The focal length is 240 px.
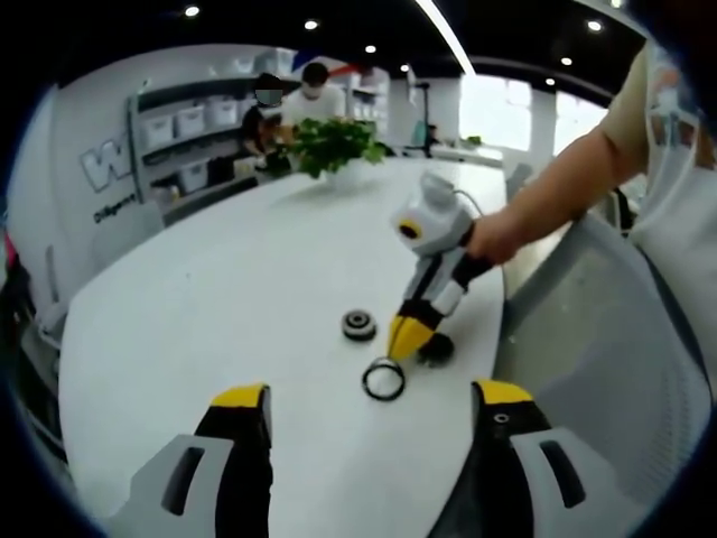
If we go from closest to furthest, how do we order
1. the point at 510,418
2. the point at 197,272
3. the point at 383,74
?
the point at 510,418 → the point at 197,272 → the point at 383,74

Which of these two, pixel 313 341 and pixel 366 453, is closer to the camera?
pixel 366 453

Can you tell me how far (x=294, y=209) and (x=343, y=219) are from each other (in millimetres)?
220

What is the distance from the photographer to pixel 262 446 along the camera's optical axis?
7.0 cm

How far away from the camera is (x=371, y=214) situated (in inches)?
25.46

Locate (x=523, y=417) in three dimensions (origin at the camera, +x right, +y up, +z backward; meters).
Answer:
(0.060, -0.055, -0.065)

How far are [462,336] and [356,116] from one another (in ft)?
12.997

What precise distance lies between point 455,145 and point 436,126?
1.321 m

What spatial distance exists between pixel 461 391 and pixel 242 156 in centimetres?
303.8

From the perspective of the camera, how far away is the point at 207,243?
0.569 meters

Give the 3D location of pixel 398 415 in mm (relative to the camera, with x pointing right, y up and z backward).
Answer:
(31, -137, -205)

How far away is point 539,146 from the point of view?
135.62 inches

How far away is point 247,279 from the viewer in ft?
1.345

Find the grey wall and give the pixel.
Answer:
(74, 144)

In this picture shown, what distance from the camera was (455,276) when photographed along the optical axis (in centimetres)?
22.0

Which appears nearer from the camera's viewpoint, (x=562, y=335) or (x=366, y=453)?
(x=366, y=453)

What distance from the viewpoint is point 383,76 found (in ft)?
11.273

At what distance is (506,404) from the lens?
3.04 inches
